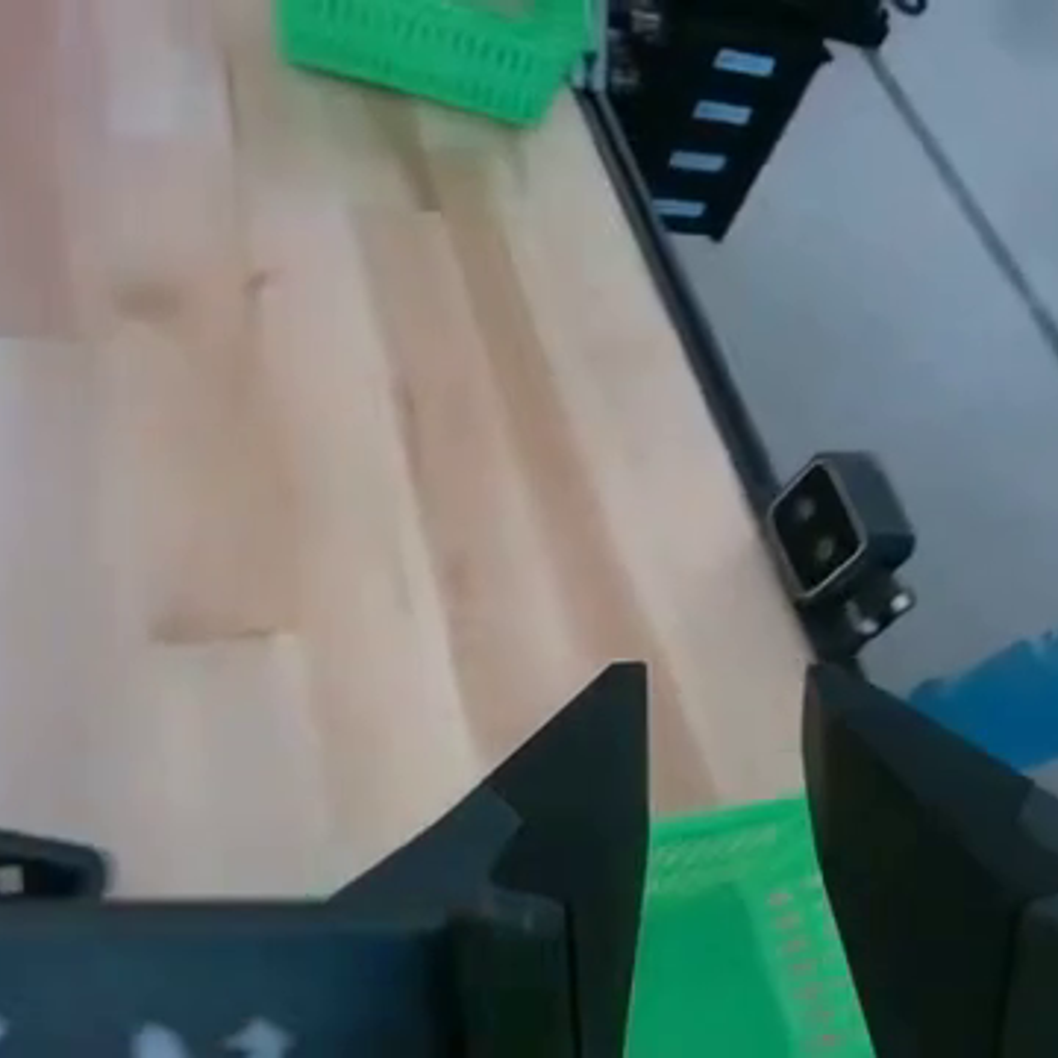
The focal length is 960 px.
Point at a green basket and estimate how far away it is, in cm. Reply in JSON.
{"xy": [474, 57], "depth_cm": 46.6}
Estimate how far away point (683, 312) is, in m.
0.46
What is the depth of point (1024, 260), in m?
2.39
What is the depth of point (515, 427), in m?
0.39
